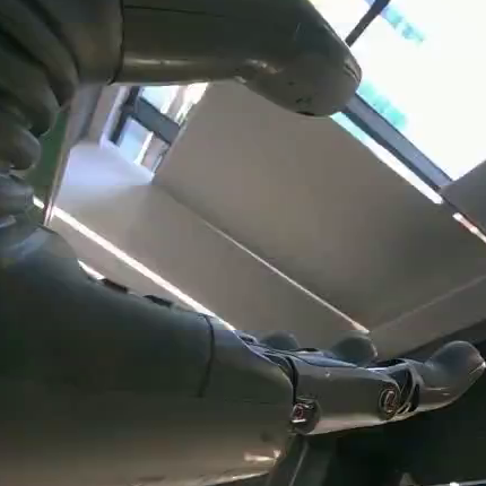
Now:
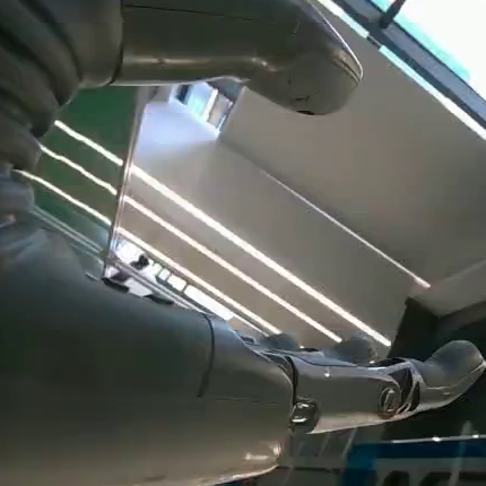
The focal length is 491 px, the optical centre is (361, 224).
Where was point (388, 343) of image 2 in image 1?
hidden
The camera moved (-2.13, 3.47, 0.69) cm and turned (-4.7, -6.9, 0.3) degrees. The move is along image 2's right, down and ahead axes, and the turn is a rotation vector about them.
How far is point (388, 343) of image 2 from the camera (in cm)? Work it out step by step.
In image 1: hidden, so can't triangulate
Estimated depth ≈ 372.3 cm
